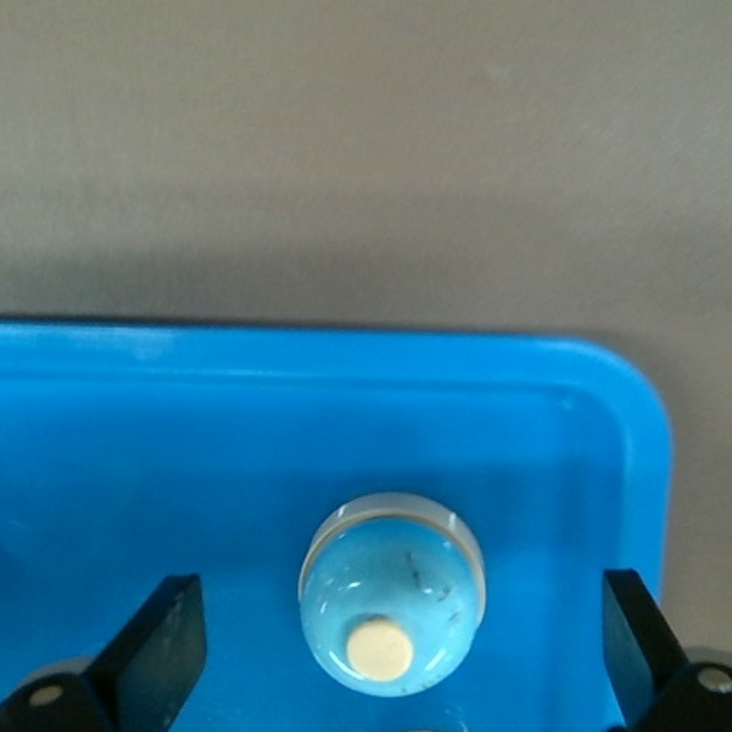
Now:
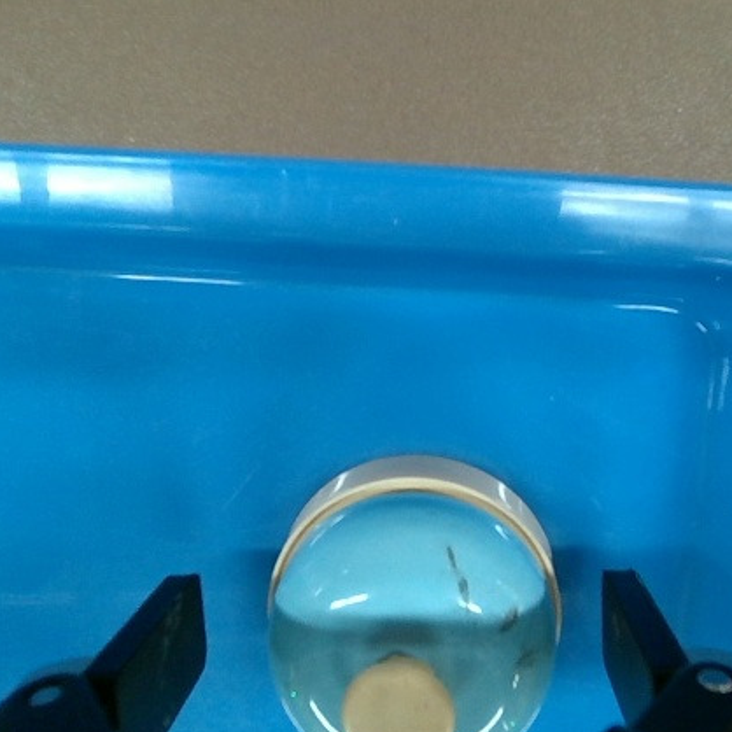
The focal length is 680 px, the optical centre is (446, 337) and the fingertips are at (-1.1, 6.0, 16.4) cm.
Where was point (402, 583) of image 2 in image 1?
[380, 575]
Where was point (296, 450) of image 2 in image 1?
[313, 489]
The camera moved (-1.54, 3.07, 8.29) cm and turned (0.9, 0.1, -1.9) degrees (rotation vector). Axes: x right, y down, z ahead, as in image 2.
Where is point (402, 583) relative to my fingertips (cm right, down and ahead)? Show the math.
In image 1: (380, 575)
Lens distortion: small
Corrected for the turn = (380, 575) rotated by (-0.9, -0.1, 1.9) degrees = (370, 585)
Disparity in x = 370 - 402 = -32 px
Pixels from centre = 370 - 446 = -76 px
Depth = (focal length * move right - pixels from centre * move ahead) / disparity = (680 * (-1.54) - (-76) * 8.29) / (-32) = (-1047.2 - (-630.04)) / (-32) = -417.16 / (-32) = 13.0 cm
Right of the camera = (x - centre x) * depth / focal length = (402 - 446) * 13.0 / 680 = -0.8 cm
Down from the camera = (y - centre y) * depth / focal length = (583 - 337) * 13.0 / 680 = 4.7 cm
Offset = (right, down, depth) - fingertips = (-0.8, 4.7, 13.0) - (-1.1, 6.0, 16.4) = (0.3, -1.3, -3.4) cm
Would closing now pinch that exact spot? maybe
